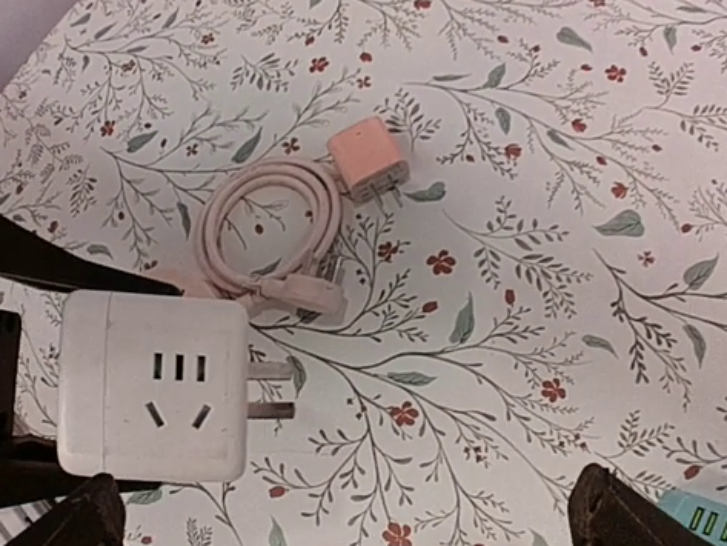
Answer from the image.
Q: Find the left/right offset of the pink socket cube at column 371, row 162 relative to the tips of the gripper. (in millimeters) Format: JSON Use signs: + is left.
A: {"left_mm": -20}
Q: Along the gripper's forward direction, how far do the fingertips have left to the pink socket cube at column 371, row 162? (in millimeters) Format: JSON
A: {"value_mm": 261}
